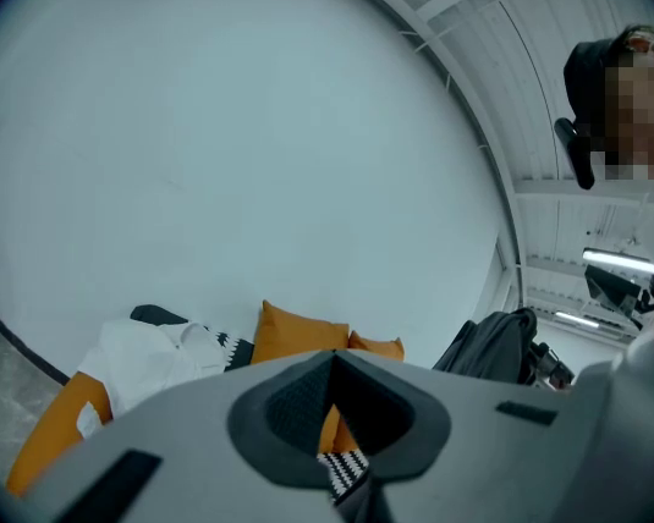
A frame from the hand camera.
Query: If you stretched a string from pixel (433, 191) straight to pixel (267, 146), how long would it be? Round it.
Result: 0.83 metres
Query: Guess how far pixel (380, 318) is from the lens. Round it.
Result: 0.81 metres
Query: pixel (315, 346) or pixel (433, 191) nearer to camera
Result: pixel (315, 346)
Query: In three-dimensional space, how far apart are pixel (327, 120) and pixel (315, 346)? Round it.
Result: 0.77 metres
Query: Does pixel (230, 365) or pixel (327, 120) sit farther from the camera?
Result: pixel (327, 120)
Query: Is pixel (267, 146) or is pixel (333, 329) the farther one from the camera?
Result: pixel (333, 329)
